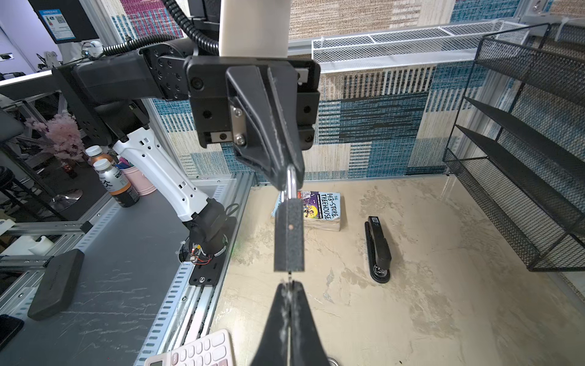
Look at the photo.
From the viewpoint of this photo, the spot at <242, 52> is 149mm away.
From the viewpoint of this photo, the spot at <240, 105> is 135mm away.
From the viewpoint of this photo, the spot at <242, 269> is 515mm away.
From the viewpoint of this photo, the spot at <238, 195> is 725mm away.
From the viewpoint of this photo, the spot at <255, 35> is 144mm away.
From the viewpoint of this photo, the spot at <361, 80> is 593mm away.
